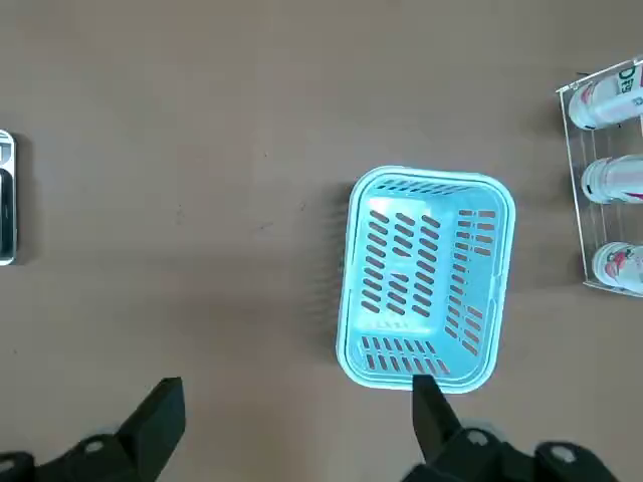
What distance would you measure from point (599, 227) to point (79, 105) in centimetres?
83.8

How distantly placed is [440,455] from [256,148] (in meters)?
0.563

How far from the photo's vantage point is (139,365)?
0.629m

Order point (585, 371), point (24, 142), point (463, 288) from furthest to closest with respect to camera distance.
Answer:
point (585, 371) > point (24, 142) > point (463, 288)

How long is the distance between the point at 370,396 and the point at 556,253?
1.244 feet

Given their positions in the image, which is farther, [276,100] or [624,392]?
[624,392]

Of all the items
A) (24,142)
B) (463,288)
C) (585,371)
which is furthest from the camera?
(585,371)

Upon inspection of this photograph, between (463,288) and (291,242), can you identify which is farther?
(291,242)

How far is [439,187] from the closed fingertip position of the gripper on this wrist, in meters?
0.400

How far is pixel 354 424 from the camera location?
0.640m

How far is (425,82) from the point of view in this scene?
1.964 feet

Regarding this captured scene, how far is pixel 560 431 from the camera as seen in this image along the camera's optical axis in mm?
645

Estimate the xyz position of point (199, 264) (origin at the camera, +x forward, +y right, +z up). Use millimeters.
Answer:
(617, -196, -35)

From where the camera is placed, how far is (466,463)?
0.284ft

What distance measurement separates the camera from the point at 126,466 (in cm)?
8.7

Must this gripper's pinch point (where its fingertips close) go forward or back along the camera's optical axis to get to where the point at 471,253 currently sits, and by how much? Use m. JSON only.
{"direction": "forward", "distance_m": 0.379}

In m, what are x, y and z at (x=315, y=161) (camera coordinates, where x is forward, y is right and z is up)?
(0.607, -0.011, 0.127)

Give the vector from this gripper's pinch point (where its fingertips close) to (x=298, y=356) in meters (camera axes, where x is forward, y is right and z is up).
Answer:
(0.475, -0.030, -0.131)

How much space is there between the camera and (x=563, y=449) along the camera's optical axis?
91mm

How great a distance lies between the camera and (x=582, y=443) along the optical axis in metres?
0.647

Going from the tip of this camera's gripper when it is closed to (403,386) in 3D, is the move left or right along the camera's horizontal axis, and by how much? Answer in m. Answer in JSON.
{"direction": "right", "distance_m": 0.108}

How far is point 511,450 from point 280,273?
0.532m

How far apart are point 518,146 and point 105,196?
0.653m

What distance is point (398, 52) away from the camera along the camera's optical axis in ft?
1.951

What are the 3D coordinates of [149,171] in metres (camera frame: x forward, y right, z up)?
(0.605, -0.271, 0.112)

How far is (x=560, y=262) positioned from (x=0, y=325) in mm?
906

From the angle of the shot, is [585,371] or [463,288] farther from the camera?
[585,371]
